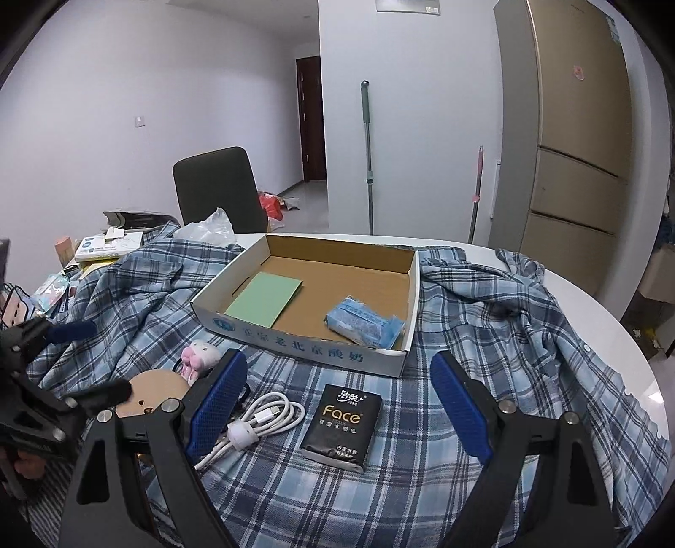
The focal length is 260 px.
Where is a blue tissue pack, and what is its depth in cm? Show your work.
Position in the image: (363, 326)
Opposite edges: (330, 310), (396, 339)
Size in pixels = √((396 - 330)² + (339 - 310)²) = 72 px
Real size ≈ 7.6 cm
Distance from the camera = focal length · real size / size in pixels = 260 · 7.6 / 72 = 27.4 cm
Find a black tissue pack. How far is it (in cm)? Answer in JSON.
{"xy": [344, 423], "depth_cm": 17.5}
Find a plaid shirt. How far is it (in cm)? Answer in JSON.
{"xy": [485, 303], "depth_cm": 29.1}
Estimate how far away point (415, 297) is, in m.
0.265
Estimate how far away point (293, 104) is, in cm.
325.2
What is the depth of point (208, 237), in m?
0.441
